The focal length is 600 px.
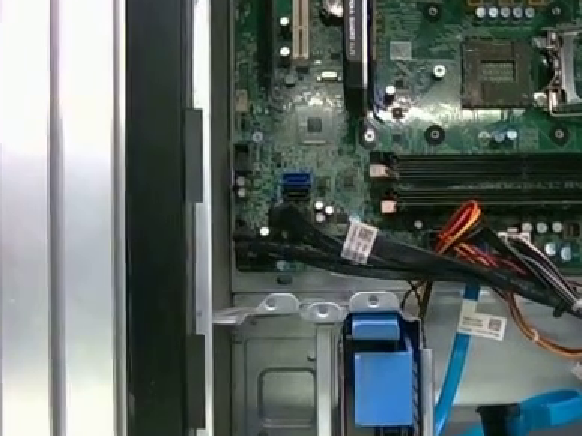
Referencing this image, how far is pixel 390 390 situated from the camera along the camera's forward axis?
205 mm

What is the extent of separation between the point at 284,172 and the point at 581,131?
17.8cm

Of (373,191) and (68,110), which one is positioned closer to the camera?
(373,191)

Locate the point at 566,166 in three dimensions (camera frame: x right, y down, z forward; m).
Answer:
(0.160, -0.031, 0.337)

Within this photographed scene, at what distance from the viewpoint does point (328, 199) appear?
35.4 centimetres

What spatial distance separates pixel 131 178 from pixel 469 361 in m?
0.241

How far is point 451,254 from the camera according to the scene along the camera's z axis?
0.300 m

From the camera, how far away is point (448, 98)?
355mm

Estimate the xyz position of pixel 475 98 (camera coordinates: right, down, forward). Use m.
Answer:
(0.110, -0.071, 0.351)

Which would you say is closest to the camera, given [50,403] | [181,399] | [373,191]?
[181,399]

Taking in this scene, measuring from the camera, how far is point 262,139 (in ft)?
1.184

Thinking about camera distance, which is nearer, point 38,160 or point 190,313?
point 190,313

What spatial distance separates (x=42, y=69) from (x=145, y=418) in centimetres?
27.9

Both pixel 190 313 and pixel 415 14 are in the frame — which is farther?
pixel 415 14

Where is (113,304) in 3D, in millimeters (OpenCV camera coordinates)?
(-109, 54, 381)

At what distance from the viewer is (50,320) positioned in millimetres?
383

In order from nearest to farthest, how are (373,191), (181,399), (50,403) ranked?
(181,399) < (373,191) < (50,403)

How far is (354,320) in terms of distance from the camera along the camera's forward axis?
20.8cm

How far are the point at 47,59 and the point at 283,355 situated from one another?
23.6cm

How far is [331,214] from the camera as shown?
350 millimetres

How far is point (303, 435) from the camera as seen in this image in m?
0.355

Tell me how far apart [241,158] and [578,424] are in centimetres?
26.1

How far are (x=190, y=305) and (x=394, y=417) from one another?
0.265ft
